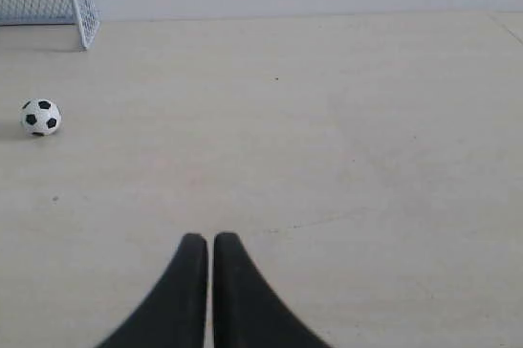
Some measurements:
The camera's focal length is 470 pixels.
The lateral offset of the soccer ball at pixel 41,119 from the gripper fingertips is 15.4 centimetres to the left.
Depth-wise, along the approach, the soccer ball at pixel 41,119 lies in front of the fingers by 30.9 centimetres.
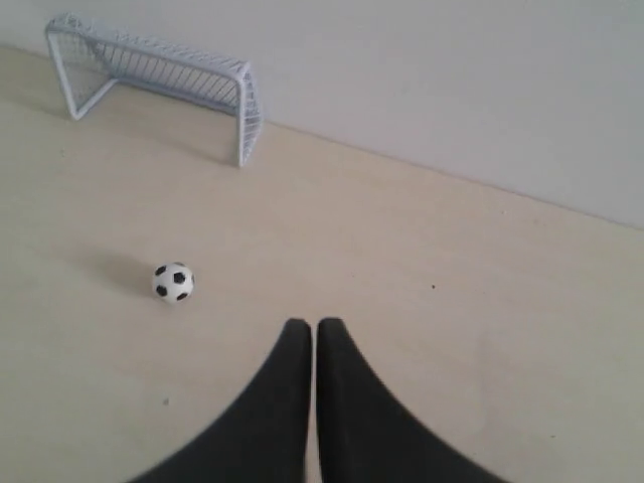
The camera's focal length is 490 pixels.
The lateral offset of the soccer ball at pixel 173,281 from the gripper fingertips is 12.0 centimetres to the left.
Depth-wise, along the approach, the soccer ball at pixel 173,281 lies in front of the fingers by 27.5 centimetres.
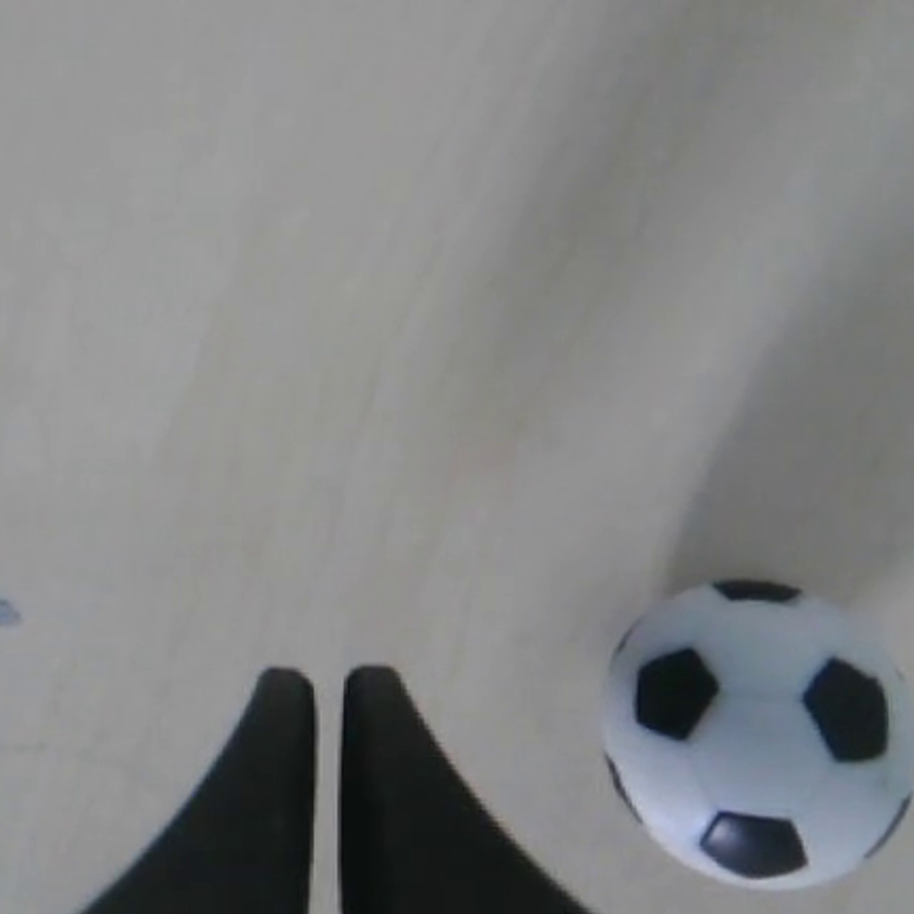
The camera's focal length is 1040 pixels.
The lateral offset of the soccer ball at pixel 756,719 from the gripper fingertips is 4.5 centimetres to the right.
